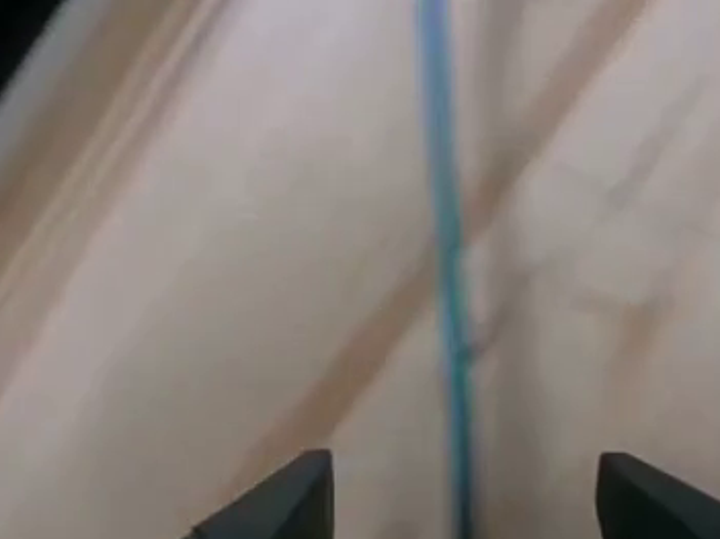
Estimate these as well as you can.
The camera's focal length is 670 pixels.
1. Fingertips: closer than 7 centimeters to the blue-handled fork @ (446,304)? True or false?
true
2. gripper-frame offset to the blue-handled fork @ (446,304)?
left by 0.6 centimeters, up by 2.6 centimeters, forward by 1.7 centimeters
